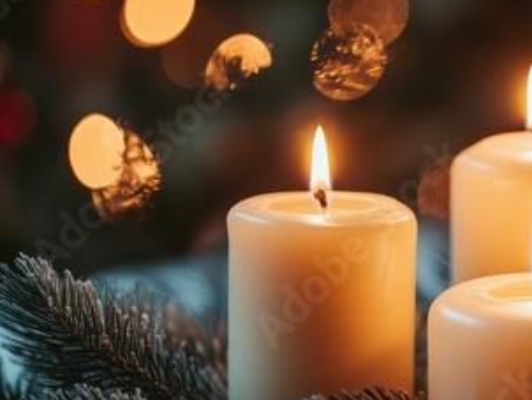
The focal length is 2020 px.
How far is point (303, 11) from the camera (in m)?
1.058
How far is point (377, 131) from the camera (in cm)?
109.6
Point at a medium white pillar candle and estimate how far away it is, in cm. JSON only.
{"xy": [316, 298], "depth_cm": 75.7}
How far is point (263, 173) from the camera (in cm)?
112.8
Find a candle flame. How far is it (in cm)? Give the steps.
Pixel: (319, 170)
Endpoints: (317, 125), (323, 207)
Apparent size = sqrt((323 - 317)^2 + (207 - 125)^2) = 82 px
Physical size ≈ 3.2 cm
Distance from the camera = focal length * physical size / apparent size = 2020 * 3.2 / 82 = 78.8 cm
